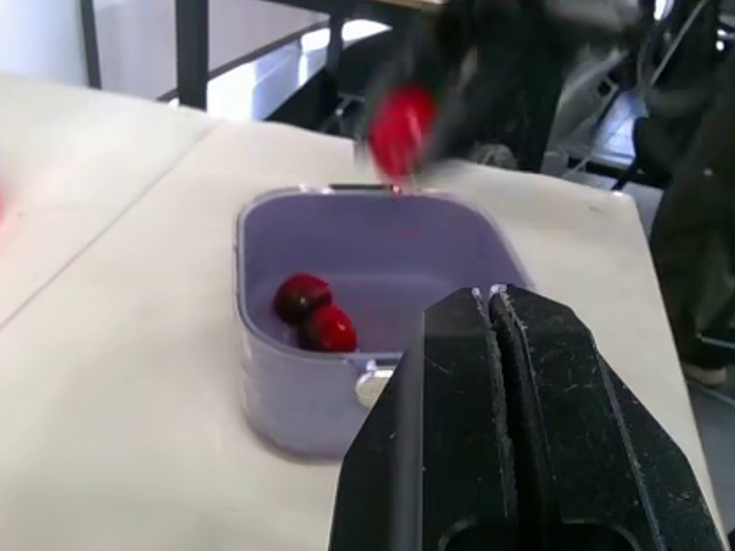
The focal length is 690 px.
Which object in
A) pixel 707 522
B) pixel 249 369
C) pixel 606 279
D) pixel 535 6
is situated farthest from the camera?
pixel 606 279

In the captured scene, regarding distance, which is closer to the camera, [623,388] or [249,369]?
[623,388]

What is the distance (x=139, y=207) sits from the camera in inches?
20.34

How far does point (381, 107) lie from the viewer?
0.284 meters

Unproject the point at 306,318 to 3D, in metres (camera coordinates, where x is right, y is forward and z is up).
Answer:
(-0.032, 0.375, -0.023)

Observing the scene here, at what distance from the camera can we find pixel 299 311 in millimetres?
374

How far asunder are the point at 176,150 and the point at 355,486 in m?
0.575

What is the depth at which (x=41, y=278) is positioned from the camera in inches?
17.32

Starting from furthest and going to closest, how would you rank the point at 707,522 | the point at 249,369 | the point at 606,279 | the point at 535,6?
the point at 606,279 > the point at 249,369 > the point at 535,6 > the point at 707,522

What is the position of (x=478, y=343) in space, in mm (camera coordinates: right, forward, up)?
(12, 75, -7)

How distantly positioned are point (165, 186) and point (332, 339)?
0.832 feet

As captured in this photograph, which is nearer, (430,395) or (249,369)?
(430,395)

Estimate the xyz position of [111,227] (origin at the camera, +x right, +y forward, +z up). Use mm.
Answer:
(-176, 493, 34)

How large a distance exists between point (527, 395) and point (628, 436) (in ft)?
0.033

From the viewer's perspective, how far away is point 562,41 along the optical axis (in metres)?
0.242

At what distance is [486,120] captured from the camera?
0.260m

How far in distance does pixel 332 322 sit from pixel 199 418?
8.1cm

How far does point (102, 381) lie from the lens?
0.369m

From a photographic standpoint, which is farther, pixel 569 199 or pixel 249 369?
pixel 569 199

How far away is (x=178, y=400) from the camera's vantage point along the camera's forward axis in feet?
1.174

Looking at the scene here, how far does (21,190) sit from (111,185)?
61mm

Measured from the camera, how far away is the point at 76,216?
0.500 metres

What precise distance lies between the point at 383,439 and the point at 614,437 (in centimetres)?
2.2
